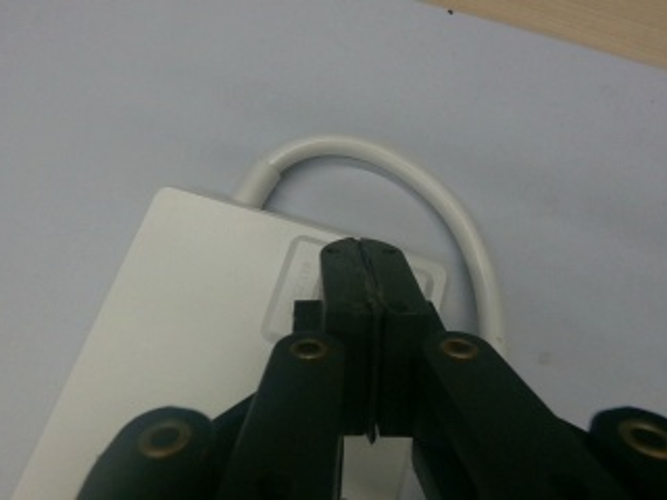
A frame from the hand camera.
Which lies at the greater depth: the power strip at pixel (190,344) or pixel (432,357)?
power strip at pixel (190,344)
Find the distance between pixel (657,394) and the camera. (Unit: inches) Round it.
5
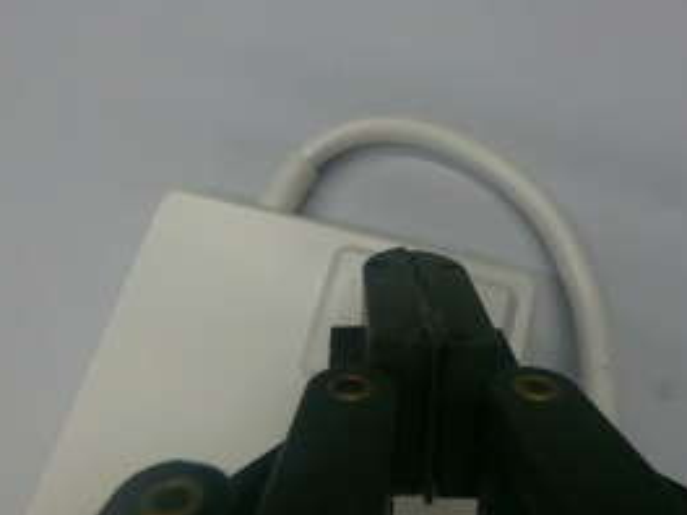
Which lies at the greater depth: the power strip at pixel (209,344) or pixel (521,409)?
power strip at pixel (209,344)
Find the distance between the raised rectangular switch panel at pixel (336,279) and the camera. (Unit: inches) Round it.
5
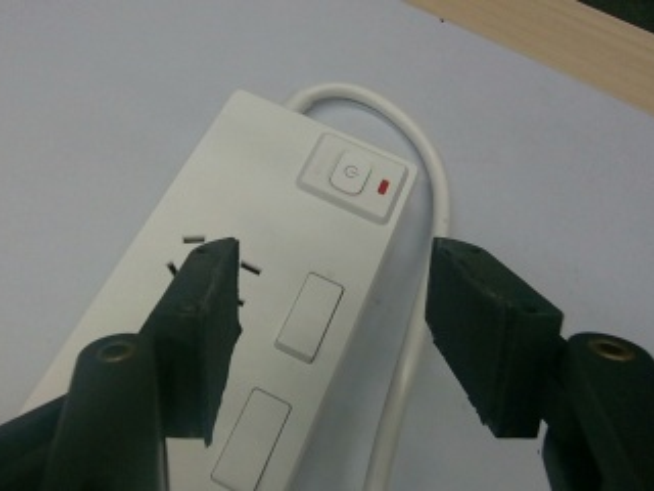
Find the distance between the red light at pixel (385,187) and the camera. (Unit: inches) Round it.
7
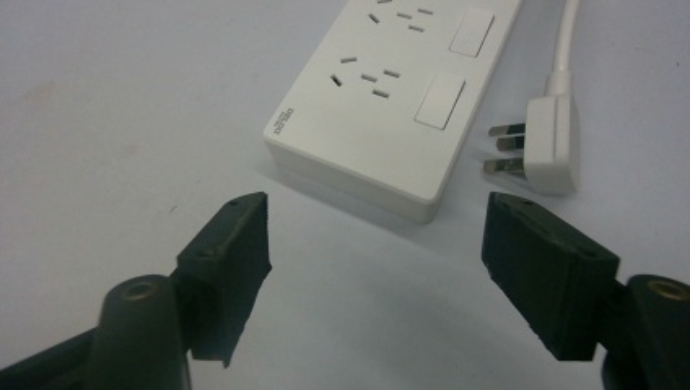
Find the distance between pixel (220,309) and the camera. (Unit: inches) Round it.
3
